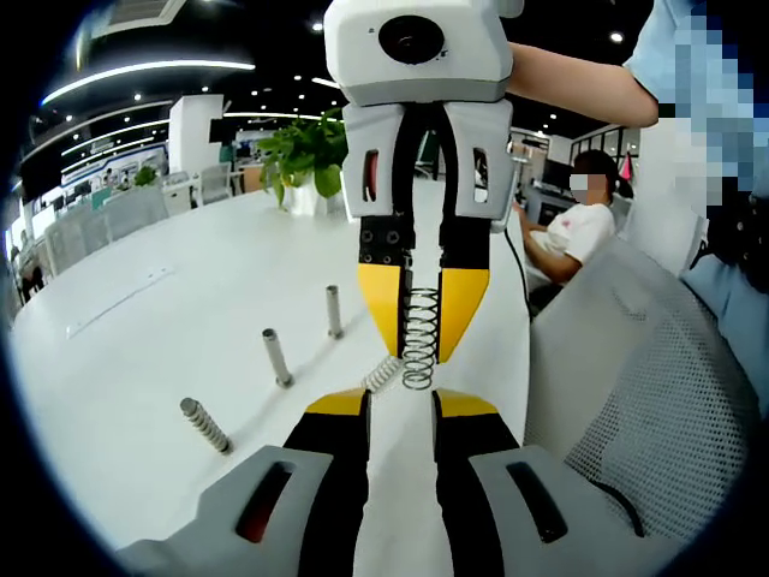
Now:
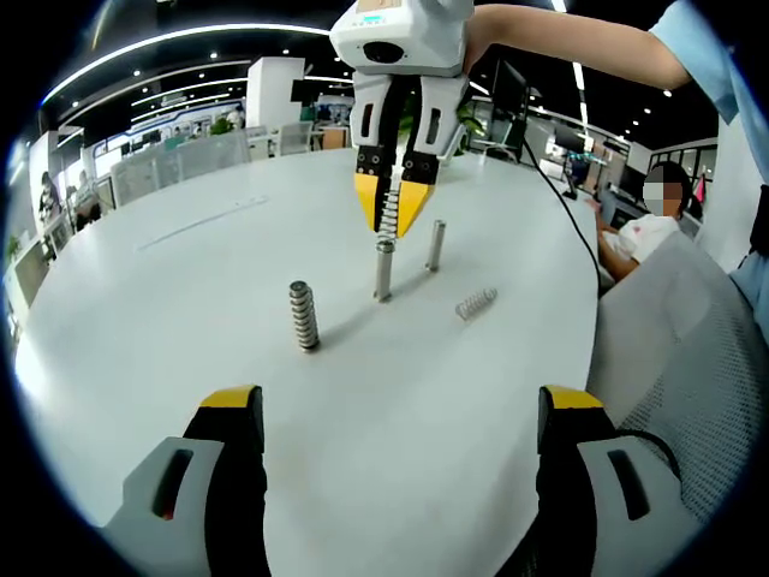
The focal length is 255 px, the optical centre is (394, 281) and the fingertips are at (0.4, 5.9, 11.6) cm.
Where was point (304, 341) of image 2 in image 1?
[216, 447]
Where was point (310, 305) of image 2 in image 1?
[206, 418]
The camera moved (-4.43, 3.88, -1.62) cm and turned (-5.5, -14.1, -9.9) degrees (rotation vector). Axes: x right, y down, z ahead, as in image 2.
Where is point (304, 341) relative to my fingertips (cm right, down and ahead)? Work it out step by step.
Match in image 1: (216, 447)
Lens distortion: too large to triangulate
Depth by eye ≈ 17.2 cm
Right of the camera ≈ -6.5 cm
Down from the camera ≈ 4.4 cm
From the fingertips = (right, down, depth) - fingertips = (-6.5, 4.4, 17.2) - (0.4, 5.9, 11.6) = (-6.9, -1.5, 5.6) cm
Between the fingers? no
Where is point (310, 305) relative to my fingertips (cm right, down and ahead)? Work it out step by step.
Match in image 1: (206, 418)
Lens distortion: too large to triangulate
Depth by eye ≈ 15.9 cm
Right of the camera ≈ -5.5 cm
Down from the camera ≈ 1.6 cm
From the fingertips = (right, down, depth) - fingertips = (-5.5, 1.6, 15.9) - (0.4, 5.9, 11.6) = (-5.9, -4.3, 4.3) cm
Between the fingers? no
